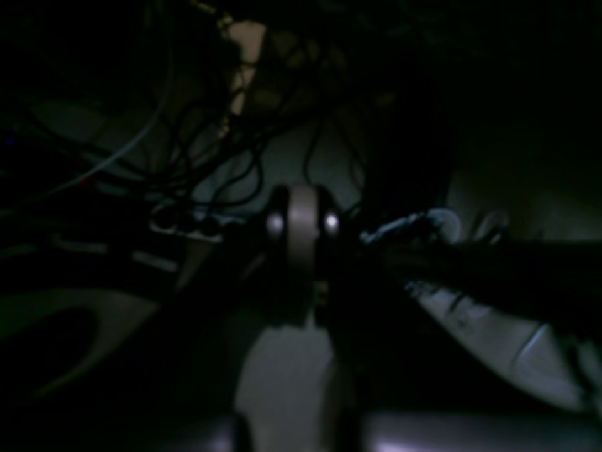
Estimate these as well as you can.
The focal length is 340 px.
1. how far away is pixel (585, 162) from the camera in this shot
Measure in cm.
73.8 cm.
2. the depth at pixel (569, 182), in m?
0.734 m.
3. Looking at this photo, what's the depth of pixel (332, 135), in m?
0.723 m.
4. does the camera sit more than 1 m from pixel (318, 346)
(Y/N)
N.
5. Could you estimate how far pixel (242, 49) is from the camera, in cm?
72.6 cm.
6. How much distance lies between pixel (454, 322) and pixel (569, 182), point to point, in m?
0.387 m.
